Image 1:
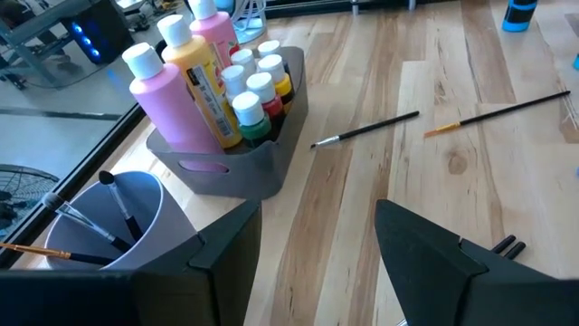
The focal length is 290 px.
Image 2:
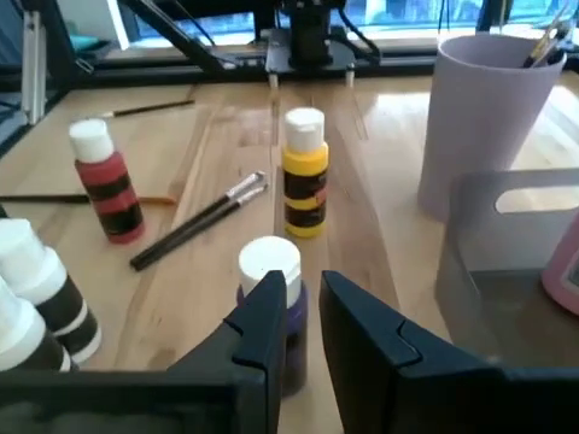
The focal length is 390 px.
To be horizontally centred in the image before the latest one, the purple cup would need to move right.
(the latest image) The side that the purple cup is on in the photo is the right.
